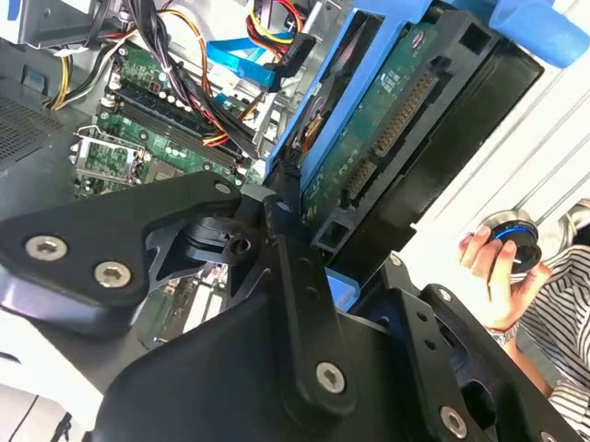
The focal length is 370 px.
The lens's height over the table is 39.8 cm.
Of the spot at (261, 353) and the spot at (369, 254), the spot at (369, 254) is lower.
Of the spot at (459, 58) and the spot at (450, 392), the spot at (450, 392) is higher.
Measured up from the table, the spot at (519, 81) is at 30.9 cm.
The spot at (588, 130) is 0.0 cm above the table.
